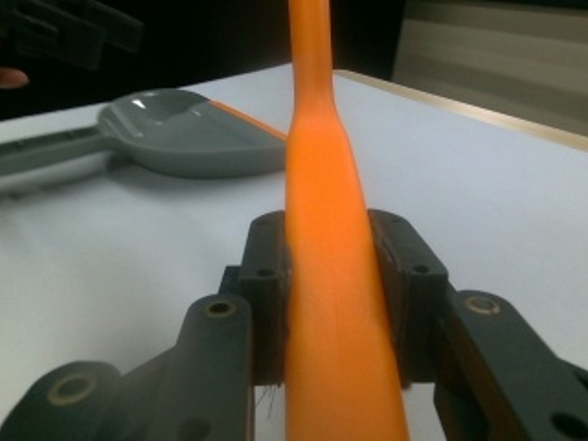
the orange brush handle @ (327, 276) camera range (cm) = 8.6
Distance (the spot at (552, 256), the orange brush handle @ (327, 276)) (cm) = 20.6
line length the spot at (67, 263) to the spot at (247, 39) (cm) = 79.6
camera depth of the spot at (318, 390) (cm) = 7.3
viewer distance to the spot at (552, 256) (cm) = 23.4
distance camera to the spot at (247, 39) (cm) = 89.4
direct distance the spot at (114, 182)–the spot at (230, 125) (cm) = 12.8
